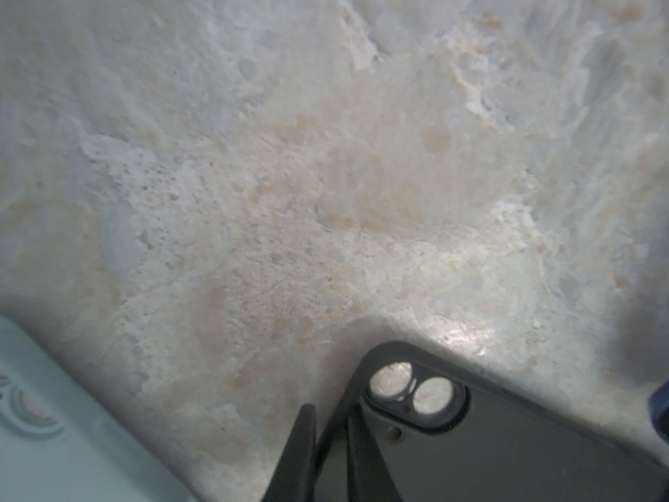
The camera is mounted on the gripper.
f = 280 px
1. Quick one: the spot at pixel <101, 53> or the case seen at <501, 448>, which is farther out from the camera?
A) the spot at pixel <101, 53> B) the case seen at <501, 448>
B
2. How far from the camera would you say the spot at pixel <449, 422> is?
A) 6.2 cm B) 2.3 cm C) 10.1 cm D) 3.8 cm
C
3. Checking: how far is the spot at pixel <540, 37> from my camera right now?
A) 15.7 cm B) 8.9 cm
B
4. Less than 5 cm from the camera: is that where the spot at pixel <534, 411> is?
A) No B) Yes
A
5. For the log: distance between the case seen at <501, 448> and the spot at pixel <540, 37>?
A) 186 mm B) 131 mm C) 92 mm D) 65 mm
B
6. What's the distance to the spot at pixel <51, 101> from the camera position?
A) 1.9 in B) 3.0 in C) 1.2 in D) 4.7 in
B
